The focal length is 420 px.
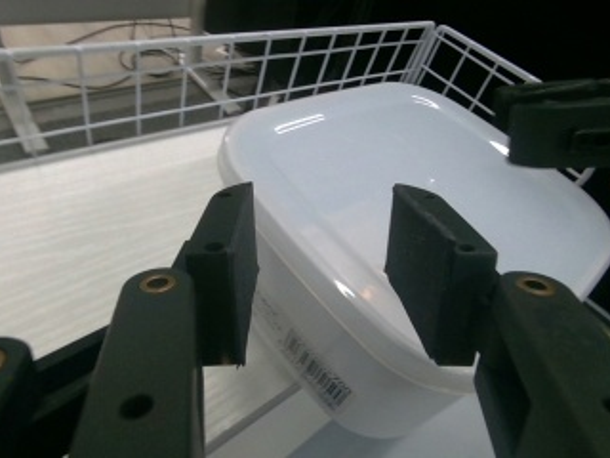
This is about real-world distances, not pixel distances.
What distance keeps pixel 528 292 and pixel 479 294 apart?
1.1cm

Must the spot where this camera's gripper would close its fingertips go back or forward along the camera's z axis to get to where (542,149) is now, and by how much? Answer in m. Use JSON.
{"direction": "forward", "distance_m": 0.052}

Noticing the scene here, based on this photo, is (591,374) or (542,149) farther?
(542,149)

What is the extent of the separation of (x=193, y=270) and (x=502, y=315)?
0.06 metres

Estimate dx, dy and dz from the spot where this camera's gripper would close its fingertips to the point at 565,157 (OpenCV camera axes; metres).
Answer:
(0.094, -0.030, 0.051)

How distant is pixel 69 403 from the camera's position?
6.3 centimetres

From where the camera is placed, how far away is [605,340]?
6.3 centimetres

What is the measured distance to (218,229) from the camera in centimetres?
8.9

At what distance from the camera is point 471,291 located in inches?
3.30

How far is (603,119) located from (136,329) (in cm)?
17.7

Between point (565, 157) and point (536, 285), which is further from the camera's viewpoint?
point (565, 157)

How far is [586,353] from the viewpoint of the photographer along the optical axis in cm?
6.0

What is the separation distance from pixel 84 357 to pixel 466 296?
0.07 meters

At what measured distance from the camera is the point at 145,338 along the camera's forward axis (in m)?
0.06

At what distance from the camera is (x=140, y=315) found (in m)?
0.07

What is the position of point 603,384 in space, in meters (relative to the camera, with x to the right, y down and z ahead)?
(0.039, 0.020, 0.054)

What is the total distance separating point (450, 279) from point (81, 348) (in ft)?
0.23

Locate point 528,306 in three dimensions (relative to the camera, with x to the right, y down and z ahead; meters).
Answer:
(0.038, 0.013, 0.071)

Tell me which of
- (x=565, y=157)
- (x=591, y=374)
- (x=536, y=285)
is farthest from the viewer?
(x=565, y=157)

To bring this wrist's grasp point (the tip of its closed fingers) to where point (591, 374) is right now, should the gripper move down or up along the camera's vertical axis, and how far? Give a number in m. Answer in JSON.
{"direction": "down", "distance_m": 0.018}

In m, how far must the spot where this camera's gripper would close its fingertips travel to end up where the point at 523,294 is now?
0.05

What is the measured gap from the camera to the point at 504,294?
75 mm

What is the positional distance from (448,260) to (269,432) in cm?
27.9

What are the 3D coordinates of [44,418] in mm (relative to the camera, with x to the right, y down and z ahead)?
(-39, 28, 60)

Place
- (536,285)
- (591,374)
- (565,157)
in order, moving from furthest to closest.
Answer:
(565,157), (536,285), (591,374)

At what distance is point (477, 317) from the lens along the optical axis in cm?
8.5
